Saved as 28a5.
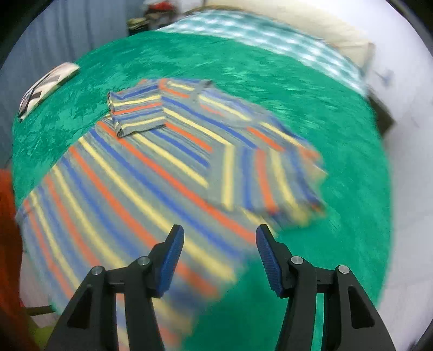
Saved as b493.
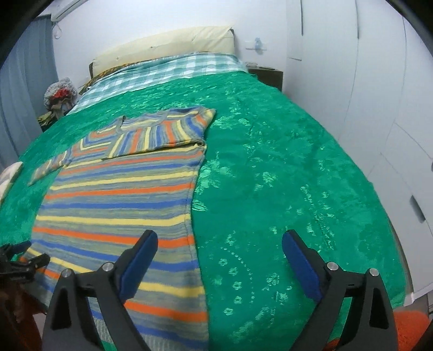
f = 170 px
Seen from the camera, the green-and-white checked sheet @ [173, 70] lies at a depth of 112.5cm.
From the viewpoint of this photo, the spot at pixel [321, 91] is 105.9cm away.
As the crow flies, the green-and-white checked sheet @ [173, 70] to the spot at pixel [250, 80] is 79.5cm.
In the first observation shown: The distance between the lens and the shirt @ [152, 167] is 23.6cm.
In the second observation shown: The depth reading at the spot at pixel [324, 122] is 116.4cm.
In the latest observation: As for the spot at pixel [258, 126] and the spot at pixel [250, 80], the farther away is the spot at pixel [250, 80].
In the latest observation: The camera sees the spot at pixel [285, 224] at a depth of 17.9cm.
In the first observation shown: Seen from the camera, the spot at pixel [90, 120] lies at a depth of 27.9cm.
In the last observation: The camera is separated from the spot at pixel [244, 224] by 18.5cm.
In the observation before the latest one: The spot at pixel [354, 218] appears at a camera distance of 21.8cm.
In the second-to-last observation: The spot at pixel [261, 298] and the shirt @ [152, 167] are 23.6cm apart.
